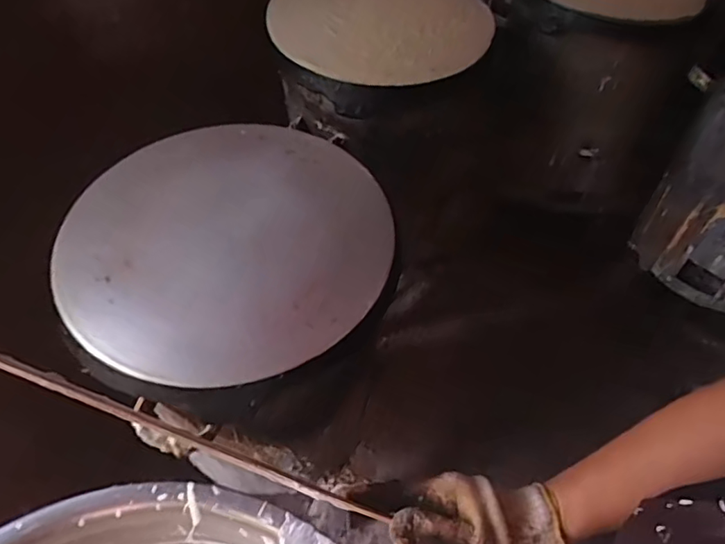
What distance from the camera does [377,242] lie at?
63.4 cm

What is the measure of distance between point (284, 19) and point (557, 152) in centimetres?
64.5

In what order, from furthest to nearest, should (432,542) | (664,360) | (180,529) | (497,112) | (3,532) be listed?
(664,360) > (497,112) > (180,529) > (3,532) > (432,542)

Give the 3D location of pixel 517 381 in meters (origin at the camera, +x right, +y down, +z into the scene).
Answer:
(0.454, 0.321, 1.574)

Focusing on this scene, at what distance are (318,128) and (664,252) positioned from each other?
0.84 m

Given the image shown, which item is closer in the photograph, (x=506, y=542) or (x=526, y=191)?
(x=506, y=542)

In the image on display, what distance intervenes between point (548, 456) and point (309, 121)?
119.8 centimetres

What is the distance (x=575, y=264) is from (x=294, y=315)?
1078mm

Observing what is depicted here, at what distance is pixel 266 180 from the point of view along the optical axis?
694mm

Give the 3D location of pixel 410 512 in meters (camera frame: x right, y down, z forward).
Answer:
(0.032, 0.162, 0.366)

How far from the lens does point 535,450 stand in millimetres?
1582

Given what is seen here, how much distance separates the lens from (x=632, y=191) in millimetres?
1306

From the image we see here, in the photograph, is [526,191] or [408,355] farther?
[408,355]

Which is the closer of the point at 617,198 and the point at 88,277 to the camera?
the point at 88,277

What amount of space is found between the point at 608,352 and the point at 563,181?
0.56 m

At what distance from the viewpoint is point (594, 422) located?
1.56 meters

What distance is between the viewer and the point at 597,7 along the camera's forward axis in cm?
134.4

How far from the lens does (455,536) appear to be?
0.36 metres

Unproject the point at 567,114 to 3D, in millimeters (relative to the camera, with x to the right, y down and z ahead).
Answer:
(434, -332, 1127)

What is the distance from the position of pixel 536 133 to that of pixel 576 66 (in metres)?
0.16

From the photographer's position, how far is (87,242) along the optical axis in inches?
25.36

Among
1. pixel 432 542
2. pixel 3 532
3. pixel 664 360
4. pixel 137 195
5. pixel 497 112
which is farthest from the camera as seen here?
pixel 664 360

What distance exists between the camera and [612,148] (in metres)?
1.20
